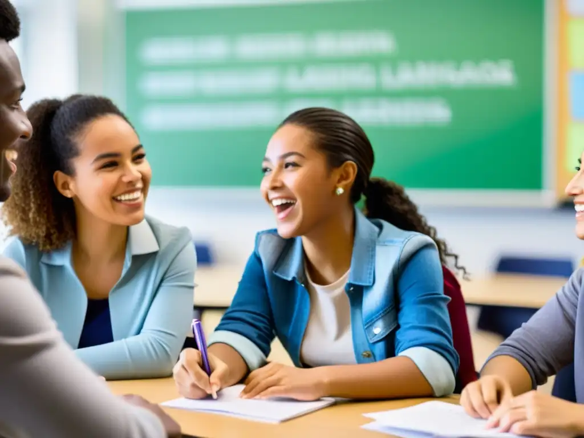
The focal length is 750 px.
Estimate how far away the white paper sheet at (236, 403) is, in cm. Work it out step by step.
Edge pixels: (161, 404), (335, 399)
Physical span ≈ 35.5 cm
Apparent span = √((335 - 161)² + (404 - 399)²) = 174 px
Depth = focal length · physical span / apparent span = 750 · 35.5 / 174 = 153.0 cm
